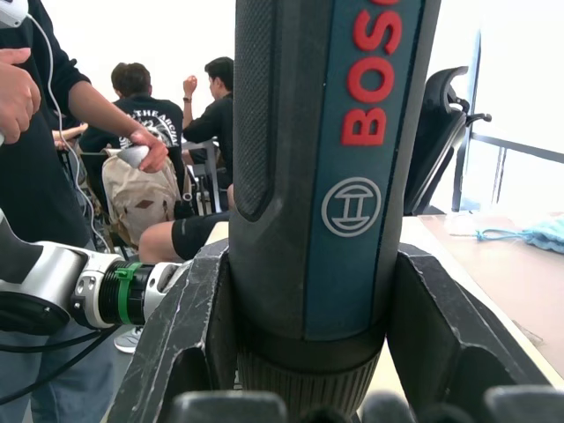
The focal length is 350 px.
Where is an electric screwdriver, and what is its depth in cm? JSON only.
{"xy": [331, 72], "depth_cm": 5.5}
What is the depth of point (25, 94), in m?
0.44
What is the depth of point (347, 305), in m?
0.07
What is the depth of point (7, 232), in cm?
28.7
